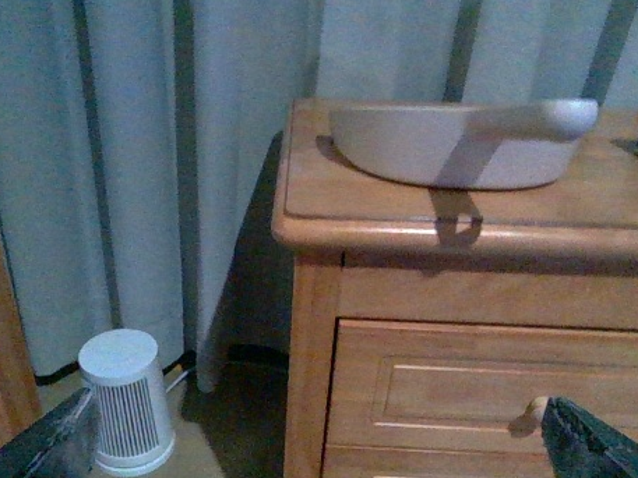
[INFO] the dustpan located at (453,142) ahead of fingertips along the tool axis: 0.352 m
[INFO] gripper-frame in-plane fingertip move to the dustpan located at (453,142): right 0.133 m and down 0.042 m
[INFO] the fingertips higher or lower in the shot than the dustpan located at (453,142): lower
